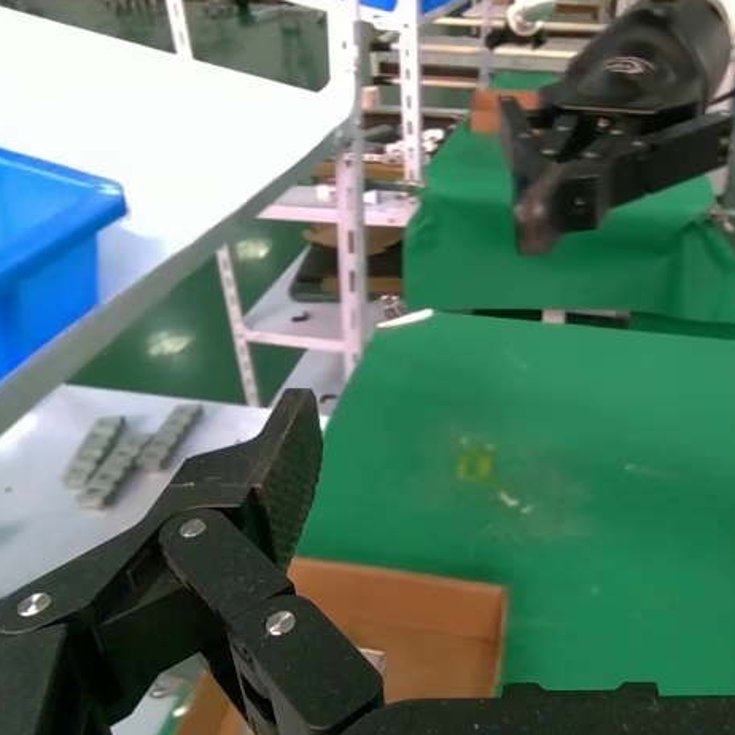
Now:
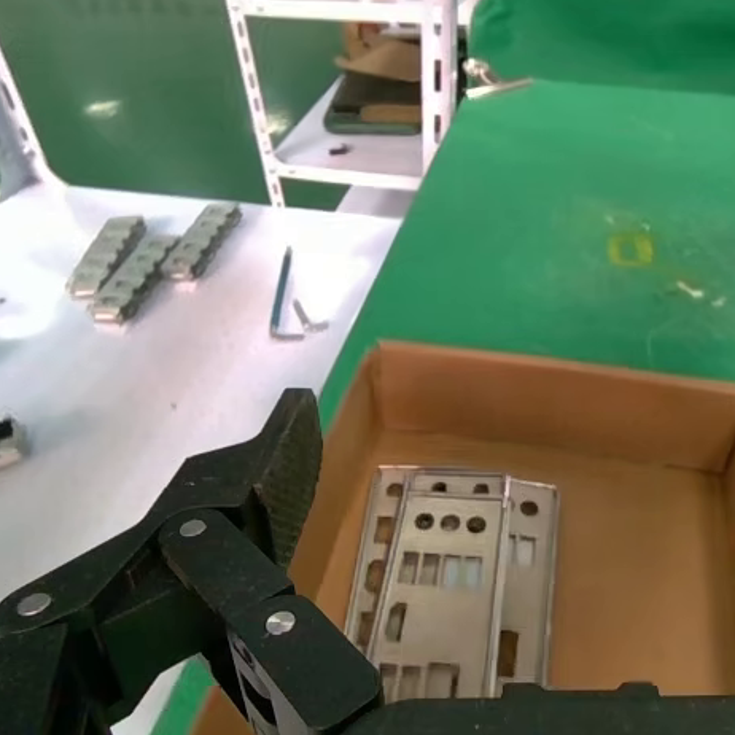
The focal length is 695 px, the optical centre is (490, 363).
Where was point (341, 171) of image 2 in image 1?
[299, 337]
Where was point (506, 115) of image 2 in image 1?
[405, 345]
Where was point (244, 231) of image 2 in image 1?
[203, 427]
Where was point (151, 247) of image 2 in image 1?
[130, 444]
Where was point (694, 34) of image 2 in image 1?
[586, 242]
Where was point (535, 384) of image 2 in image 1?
[371, 585]
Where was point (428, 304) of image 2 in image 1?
[323, 513]
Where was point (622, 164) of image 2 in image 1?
[483, 391]
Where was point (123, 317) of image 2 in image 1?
[104, 504]
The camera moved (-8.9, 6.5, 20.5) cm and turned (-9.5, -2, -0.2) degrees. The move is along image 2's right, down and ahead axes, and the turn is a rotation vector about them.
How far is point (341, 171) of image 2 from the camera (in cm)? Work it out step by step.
In image 1: (299, 337)
Lens distortion: small
Corrected for the turn = (299, 337) rotated by (9.5, 2, 0.2) degrees = (322, 220)
Parallax in y = 220 - 171 = 49 px
Pixels from centre = 220 - 363 = -143 px
Depth = (focal length * move down - pixels from centre * move ahead) / parallax = (695 * 6.5 - (-143) * 20.5) / 49 = (4517.5 - (-2931.5)) / 49 = 7449 / 49 = 152.0 cm
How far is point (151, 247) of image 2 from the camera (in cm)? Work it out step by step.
In image 1: (130, 444)
Lens distortion: small
Corrected for the turn = (130, 444) rotated by (9.5, 2, 0.2) degrees = (162, 327)
Parallax in y = 327 - 247 = 80 px
Pixels from centre = 327 - 363 = -36 px
Depth = (focal length * move down - pixels from centre * move ahead) / parallax = (695 * 6.5 - (-36) * 20.5) / 80 = (4517.5 - (-738)) / 80 = 5255.5 / 80 = 65.7 cm
